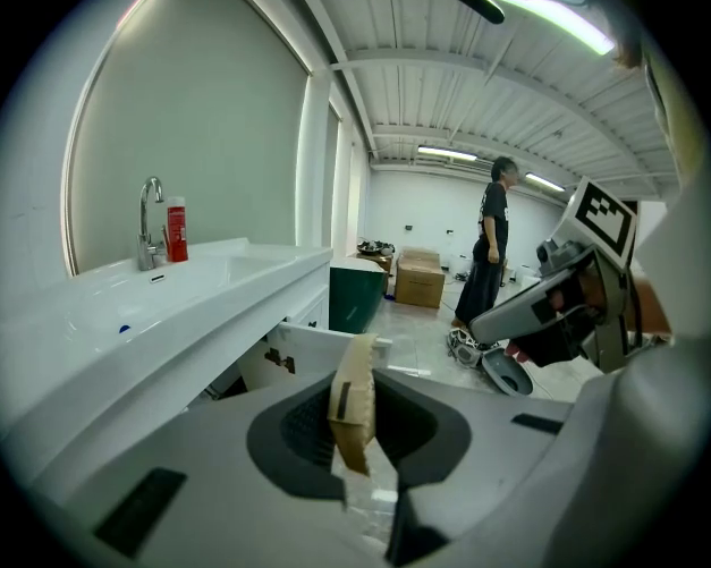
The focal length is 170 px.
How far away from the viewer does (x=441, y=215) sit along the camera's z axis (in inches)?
158.02

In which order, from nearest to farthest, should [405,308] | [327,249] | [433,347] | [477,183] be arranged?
[327,249] < [433,347] < [405,308] < [477,183]

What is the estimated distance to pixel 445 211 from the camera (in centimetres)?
396.7

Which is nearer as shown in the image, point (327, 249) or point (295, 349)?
point (295, 349)

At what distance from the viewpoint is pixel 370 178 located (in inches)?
159.78

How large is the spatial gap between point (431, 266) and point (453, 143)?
269.1cm

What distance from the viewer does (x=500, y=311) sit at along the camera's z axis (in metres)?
0.123

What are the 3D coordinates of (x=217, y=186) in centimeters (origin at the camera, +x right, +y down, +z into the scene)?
(-72.3, -51.4, 68.1)

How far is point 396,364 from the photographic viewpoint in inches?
46.74

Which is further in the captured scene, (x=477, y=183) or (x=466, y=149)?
(x=477, y=183)

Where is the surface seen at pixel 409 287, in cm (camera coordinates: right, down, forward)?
(69.9, 4.4, 214.8)

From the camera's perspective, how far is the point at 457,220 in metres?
3.956

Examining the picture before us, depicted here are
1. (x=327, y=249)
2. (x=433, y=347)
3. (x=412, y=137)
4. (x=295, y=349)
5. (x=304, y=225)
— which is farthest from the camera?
(x=412, y=137)

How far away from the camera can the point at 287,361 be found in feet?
1.457

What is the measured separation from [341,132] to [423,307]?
9.500 feet

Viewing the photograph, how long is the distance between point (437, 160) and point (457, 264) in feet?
8.632

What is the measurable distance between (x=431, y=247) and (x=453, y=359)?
11.966 ft

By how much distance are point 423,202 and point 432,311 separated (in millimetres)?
3231

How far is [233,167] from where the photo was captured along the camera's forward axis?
2.422 feet

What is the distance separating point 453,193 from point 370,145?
2397mm

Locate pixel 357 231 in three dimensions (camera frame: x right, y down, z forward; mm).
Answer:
(47, -1075, 3439)

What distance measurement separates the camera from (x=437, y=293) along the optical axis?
2064 mm

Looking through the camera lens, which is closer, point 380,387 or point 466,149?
point 380,387
